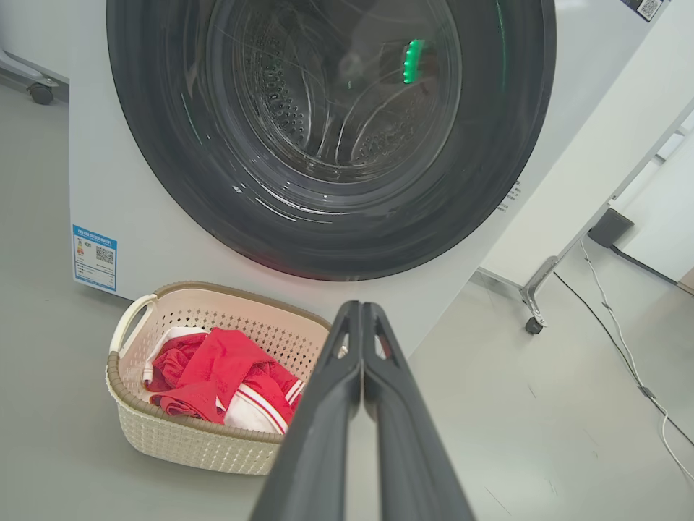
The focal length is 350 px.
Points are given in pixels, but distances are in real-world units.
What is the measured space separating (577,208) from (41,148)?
143.3cm

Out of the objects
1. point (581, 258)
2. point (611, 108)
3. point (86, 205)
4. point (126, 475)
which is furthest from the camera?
point (581, 258)

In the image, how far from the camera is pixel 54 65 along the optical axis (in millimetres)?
987

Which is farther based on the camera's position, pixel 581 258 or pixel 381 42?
pixel 581 258

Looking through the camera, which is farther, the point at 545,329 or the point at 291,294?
the point at 545,329

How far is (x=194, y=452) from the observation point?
408 millimetres

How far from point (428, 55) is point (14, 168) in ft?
2.570

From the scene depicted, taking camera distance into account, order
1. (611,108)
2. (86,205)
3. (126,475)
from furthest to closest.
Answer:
(611,108)
(86,205)
(126,475)

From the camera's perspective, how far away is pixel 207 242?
0.553 meters

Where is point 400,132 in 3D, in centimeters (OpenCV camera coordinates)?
(7.1, -16.6, 46.4)

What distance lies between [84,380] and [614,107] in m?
1.324

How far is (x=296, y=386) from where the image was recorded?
0.546 meters

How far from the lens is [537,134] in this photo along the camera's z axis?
396 mm

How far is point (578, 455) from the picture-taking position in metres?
0.717

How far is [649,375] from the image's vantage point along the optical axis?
3.956 ft

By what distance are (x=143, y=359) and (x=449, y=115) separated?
498 mm

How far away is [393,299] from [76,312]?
0.470 meters

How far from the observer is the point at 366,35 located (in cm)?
42.4

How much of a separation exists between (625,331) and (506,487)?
1300mm

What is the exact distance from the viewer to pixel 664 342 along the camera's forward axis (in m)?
1.583

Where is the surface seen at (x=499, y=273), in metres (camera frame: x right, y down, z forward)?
(0.547, 0.046, 1.232)

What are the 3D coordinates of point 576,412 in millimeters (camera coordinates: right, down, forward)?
(590, 389, 845)

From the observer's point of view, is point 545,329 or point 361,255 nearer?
point 361,255
